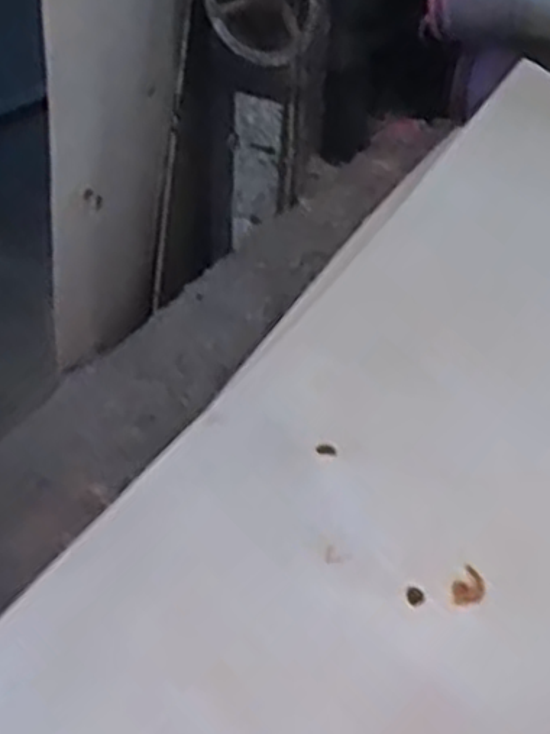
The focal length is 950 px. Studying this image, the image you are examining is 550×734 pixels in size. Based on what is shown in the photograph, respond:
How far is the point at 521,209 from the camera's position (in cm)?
101.4

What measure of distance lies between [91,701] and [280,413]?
282mm

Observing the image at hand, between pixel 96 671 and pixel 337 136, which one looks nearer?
pixel 96 671

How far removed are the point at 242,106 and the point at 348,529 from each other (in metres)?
0.81

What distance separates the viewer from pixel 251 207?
1.42 m

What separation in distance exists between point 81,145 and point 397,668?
85.3 centimetres

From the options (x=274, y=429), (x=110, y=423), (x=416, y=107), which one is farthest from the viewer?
(x=416, y=107)

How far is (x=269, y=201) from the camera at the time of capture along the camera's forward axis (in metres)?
1.42

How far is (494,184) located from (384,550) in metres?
0.50

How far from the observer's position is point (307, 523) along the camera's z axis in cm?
68.6

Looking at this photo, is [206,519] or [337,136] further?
[337,136]

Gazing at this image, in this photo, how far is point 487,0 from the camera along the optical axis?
1.28m

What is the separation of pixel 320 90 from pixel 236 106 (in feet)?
0.40

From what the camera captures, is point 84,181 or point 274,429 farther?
point 84,181

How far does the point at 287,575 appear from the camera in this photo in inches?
25.49

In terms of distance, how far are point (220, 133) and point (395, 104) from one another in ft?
1.17

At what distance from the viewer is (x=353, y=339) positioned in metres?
0.85

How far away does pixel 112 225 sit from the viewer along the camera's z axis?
1.41 meters

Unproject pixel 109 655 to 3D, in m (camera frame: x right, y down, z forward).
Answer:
(-0.100, 0.173, 0.584)

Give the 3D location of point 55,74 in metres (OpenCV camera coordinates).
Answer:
(-0.260, -0.347, 1.103)

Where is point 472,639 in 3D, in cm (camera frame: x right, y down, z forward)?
(12.8, 17.6, 63.1)

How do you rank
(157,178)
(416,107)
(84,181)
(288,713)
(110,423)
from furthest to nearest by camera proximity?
1. (416,107)
2. (157,178)
3. (84,181)
4. (110,423)
5. (288,713)

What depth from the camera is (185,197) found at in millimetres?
1505
